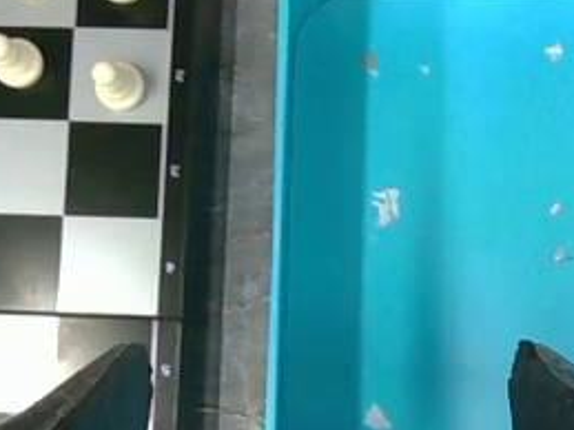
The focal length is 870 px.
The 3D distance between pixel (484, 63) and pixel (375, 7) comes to 1.7 inches.
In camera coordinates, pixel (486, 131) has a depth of 11.6 inches.
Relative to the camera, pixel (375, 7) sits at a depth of 11.9 inches.
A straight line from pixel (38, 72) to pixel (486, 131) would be 5.9 inches long.
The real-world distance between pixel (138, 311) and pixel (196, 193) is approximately 1.7 inches.
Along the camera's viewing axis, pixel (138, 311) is 11.1 inches out.
